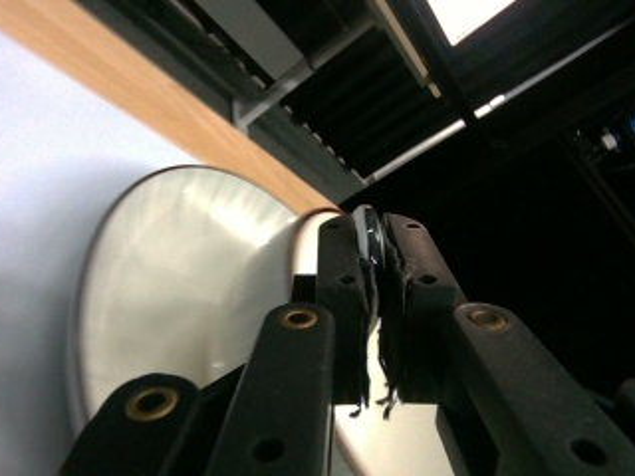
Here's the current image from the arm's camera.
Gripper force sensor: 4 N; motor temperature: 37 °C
In the actual world, point <344, 383> is how far from the saucer at <173, 288>? (in cm) Leave out the unit. 10.7
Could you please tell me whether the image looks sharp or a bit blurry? A bit blurry and grainy.
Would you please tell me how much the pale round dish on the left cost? I'm afraid the photo can't show what the dish cost, so I can't tell.
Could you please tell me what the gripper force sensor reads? It reads 4 N.
distance from camera to point <300, 131>? (in cm) Leave out the unit. 254.8
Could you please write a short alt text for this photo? A black robotic gripper reaches over pale, dark-rimmed dishes on a light surface, with a dark ceiling above.
